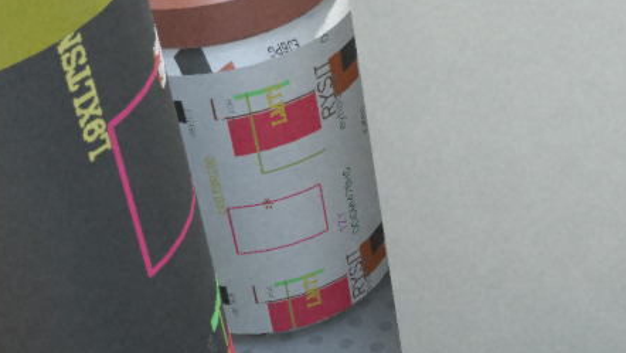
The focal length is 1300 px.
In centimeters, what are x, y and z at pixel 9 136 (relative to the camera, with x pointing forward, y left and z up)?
(23.7, 5.6, 0.7)

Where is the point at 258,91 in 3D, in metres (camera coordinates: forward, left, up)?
(0.345, 0.014, 0.022)

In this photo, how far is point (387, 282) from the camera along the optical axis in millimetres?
411

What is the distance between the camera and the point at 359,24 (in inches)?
11.69

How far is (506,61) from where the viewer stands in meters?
0.29

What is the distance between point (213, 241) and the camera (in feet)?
1.22

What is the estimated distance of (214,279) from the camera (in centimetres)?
30.8

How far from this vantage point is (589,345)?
0.34 metres

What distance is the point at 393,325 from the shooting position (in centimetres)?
39.4

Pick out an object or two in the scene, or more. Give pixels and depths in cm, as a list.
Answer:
- jar [266, 99]: 34.7 cm

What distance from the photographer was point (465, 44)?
0.29 m
